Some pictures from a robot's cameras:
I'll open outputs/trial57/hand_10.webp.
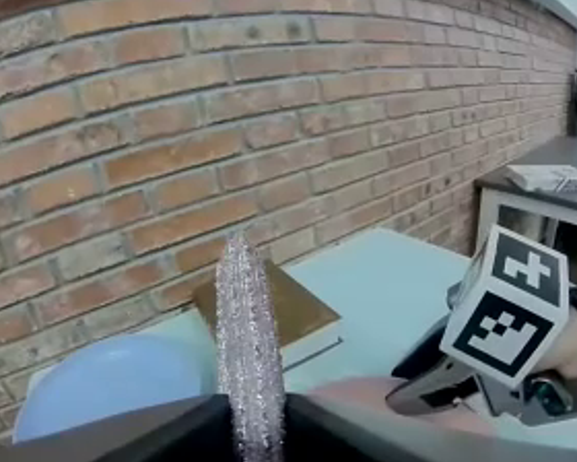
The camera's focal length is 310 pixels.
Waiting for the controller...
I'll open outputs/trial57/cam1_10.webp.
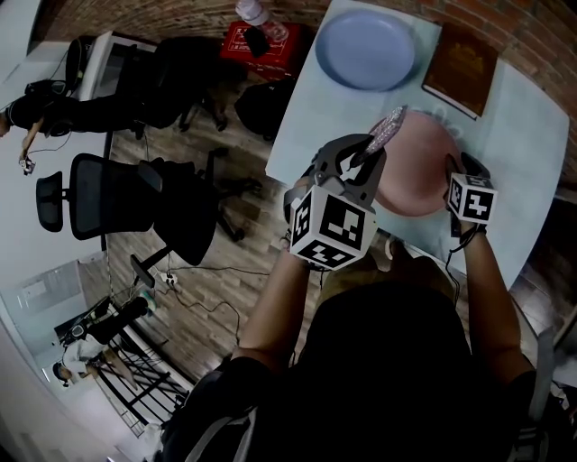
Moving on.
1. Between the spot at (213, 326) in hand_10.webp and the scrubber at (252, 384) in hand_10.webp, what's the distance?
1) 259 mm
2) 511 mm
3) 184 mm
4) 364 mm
4
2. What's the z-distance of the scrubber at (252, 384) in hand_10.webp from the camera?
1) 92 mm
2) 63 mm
1
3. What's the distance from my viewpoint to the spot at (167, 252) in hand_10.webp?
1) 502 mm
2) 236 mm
1
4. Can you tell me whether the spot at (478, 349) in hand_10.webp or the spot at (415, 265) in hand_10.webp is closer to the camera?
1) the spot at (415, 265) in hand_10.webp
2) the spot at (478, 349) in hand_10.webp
2
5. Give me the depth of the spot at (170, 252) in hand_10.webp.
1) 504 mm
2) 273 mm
1
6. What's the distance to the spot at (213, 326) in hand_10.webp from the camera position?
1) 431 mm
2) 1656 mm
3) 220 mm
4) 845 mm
1
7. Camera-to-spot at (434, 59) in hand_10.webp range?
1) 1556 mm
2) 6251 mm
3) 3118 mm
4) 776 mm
4
